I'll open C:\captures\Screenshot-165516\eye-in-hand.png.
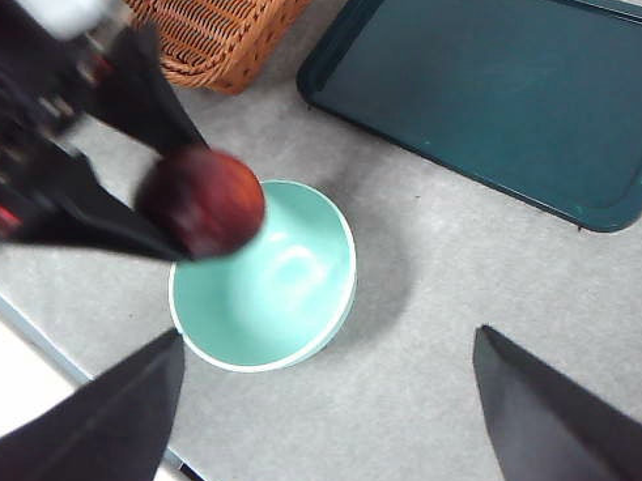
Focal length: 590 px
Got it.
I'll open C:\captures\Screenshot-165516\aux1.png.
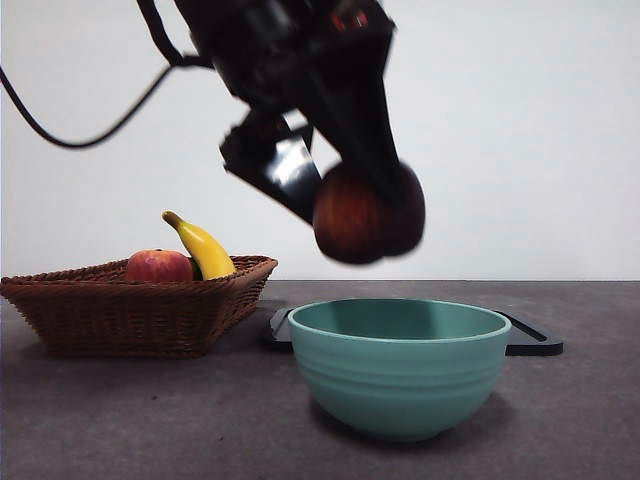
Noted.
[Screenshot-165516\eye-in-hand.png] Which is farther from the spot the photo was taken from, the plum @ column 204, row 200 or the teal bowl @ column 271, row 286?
the teal bowl
